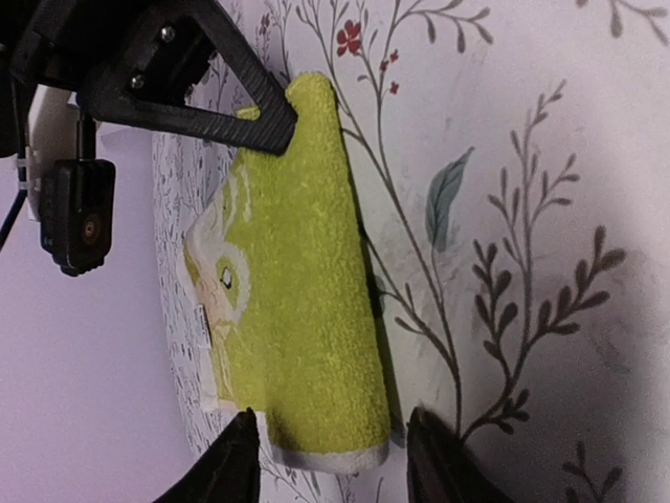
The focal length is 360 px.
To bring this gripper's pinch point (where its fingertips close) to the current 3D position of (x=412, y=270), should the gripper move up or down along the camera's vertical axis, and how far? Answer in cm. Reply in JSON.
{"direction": "up", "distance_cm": 4.5}

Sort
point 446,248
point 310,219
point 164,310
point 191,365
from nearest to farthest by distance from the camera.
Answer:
point 446,248 < point 310,219 < point 191,365 < point 164,310

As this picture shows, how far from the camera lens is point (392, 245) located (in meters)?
0.10

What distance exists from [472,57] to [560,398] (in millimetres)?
81

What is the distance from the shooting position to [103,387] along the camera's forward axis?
447mm

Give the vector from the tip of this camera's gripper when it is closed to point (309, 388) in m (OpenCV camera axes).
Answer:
(-0.007, -0.010, 0.005)

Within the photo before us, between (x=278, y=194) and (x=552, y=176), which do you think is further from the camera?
(x=278, y=194)

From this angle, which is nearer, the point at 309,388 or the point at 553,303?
the point at 553,303

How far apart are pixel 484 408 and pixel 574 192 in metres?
0.06

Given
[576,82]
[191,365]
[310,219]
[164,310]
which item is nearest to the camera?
[576,82]

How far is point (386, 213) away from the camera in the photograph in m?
0.10

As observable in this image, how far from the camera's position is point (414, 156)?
0.09 meters

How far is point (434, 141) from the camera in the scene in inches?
3.44

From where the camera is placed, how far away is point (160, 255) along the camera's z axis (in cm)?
49.3

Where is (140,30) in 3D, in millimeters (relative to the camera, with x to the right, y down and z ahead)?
(-71, -80, 102)

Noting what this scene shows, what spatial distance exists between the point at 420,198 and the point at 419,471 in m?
0.07

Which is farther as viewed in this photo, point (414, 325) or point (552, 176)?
point (414, 325)

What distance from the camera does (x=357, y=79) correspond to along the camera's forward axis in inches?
4.37

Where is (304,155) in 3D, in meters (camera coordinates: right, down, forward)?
(-0.009, -0.030, 0.115)

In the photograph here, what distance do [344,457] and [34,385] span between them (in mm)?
565

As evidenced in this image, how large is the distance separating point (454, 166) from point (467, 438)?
0.232 feet

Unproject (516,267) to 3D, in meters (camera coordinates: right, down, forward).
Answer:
(0.040, 0.005, 0.071)

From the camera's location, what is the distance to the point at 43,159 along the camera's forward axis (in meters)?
0.12

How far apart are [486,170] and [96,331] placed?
584 mm

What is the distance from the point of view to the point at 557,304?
63 millimetres

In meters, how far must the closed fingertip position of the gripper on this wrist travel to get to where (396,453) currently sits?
0.03

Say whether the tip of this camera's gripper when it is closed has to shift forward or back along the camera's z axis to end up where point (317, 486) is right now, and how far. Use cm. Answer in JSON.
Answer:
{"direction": "forward", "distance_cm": 5.4}
